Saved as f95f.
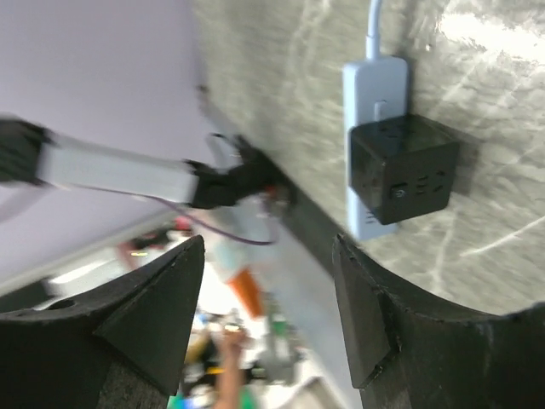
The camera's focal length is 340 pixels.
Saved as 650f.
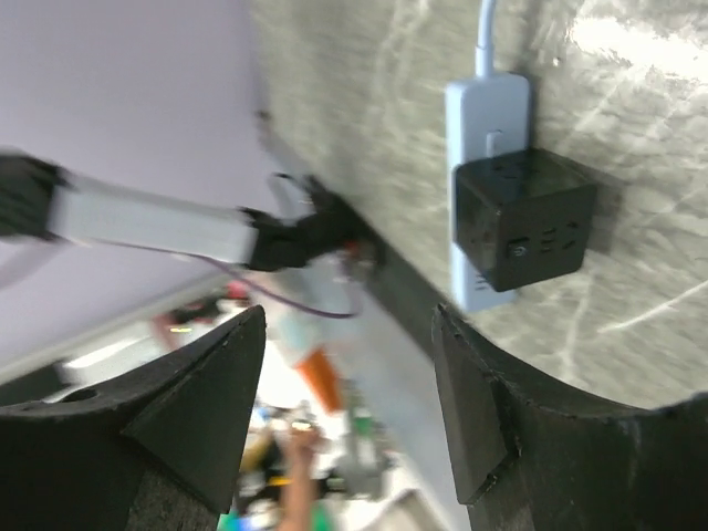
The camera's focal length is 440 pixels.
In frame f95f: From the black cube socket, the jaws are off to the left as seen in the photo.
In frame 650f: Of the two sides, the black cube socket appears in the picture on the right.
